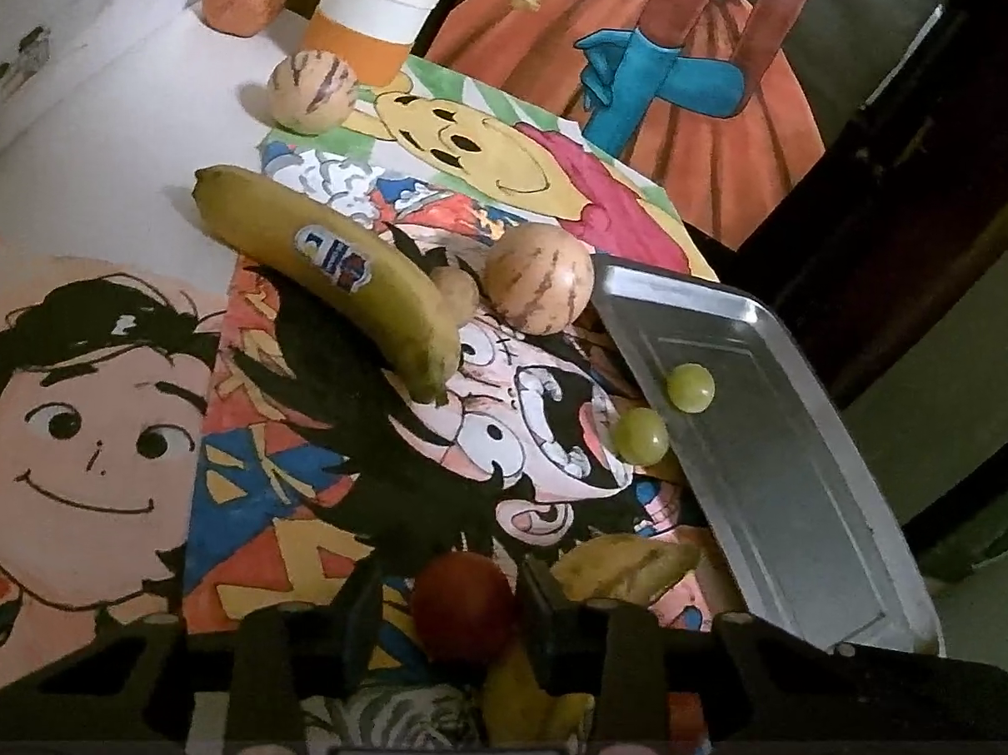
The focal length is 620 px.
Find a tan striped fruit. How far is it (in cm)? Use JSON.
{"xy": [536, 270], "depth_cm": 26.6}
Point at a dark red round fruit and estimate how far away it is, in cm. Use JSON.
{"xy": [462, 604], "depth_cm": 15.3}
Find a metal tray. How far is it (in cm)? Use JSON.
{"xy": [809, 537], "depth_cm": 30.1}
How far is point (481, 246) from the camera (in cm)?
32.4
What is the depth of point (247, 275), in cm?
22.9
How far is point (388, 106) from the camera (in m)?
0.407
